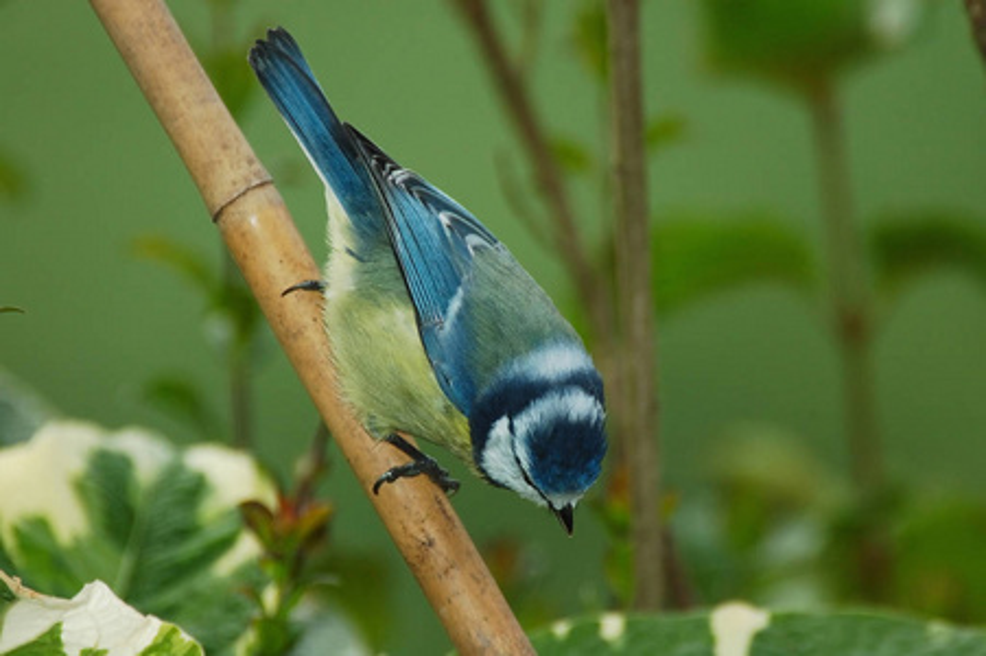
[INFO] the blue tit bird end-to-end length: 11 cm
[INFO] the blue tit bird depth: 39 cm
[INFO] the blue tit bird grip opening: 4 cm
